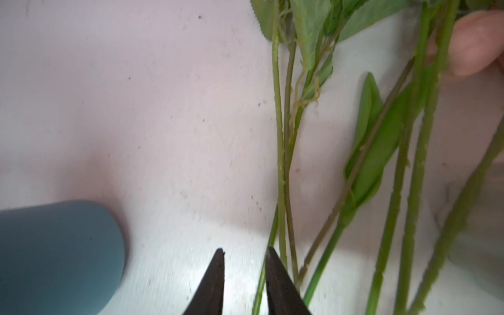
[request] I need to line up with the stem at x=429, y=276. How far sideways, in centimetres?
[reply] 12.8 centimetres right.
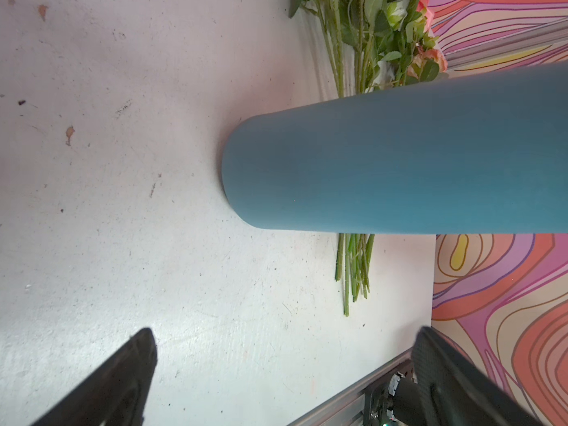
[request] I need to line up with the blue vase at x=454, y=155. How far sideways, in centimetres?
[reply] 7.6 centimetres right.
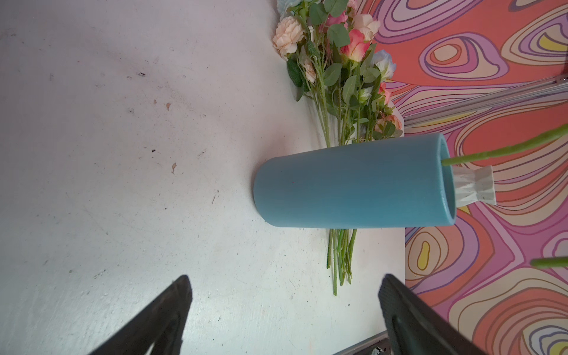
[request] I need to line up with the blue vase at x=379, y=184. How far sideways, in centimetres?
[reply] 7.8 centimetres right.
